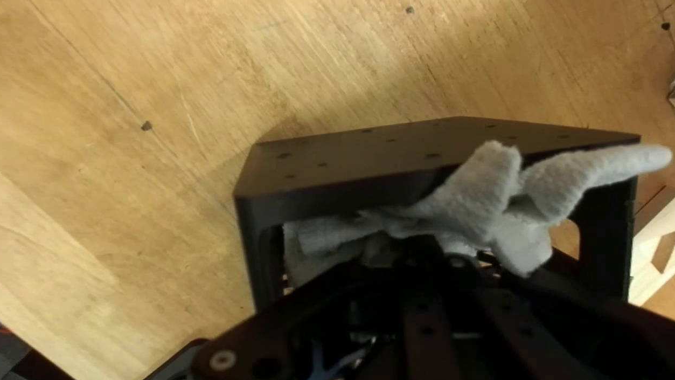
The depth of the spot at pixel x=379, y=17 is 235 mm.
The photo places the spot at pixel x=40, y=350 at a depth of 250 mm.
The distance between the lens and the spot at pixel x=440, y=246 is 142 mm.
